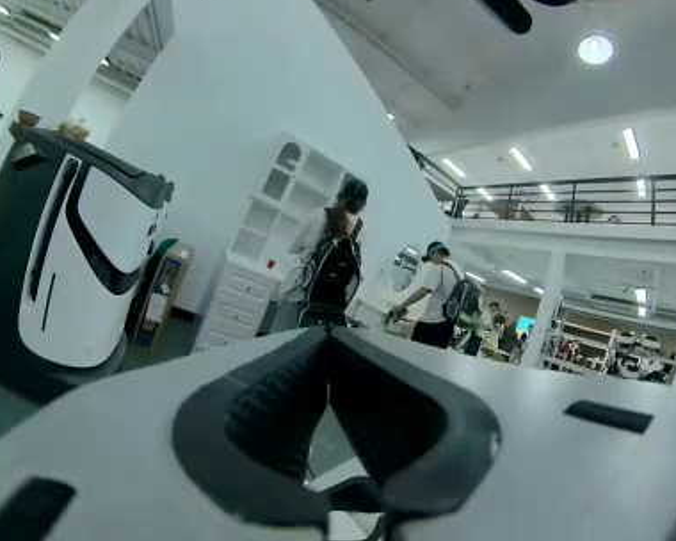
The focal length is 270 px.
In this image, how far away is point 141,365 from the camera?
136.3 centimetres

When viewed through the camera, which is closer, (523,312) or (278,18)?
(278,18)

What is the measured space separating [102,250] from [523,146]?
25.747 feet

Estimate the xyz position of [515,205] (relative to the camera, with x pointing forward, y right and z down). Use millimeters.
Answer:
(5228, 3915, -1232)

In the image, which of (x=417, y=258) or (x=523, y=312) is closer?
(x=417, y=258)

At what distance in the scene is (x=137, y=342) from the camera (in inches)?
58.61

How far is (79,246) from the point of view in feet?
2.34

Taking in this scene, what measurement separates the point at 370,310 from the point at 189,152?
2.34 m

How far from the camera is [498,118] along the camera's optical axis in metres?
5.38

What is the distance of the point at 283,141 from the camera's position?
202.9 cm

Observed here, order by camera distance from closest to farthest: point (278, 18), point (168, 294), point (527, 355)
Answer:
point (168, 294), point (278, 18), point (527, 355)

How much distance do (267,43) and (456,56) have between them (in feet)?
15.57

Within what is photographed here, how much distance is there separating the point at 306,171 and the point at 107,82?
420.1cm

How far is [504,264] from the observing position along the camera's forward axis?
590.1cm

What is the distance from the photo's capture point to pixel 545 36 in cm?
293.8

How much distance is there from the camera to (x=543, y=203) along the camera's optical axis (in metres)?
4.66

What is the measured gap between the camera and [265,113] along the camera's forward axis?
2.06 metres

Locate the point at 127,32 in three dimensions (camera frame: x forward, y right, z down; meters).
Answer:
(1.883, -2.679, -2.771)

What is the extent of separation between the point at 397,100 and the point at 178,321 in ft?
23.55

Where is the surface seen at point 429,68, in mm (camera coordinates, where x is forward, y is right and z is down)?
(4925, 2266, -4575)

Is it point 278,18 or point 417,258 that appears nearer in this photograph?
point 278,18

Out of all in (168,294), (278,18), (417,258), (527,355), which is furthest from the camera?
(527,355)

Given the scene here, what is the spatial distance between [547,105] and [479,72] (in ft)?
5.76
